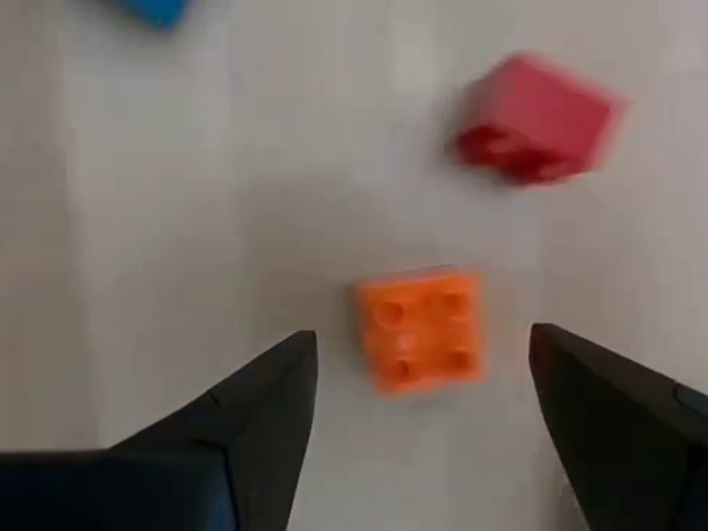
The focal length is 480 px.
**Question:** Suppose the orange four-stud block @ (x=416, y=328) gets towed away from the red block @ (x=537, y=120). Which side of the orange four-stud block @ (x=416, y=328) is at the front, right or left?
**Answer:** left

**Question:** Which direction, right or left, is a sideways-moving arm going if it passes over the red block @ (x=537, y=120) before the orange four-stud block @ (x=416, y=328)?
**Answer:** left

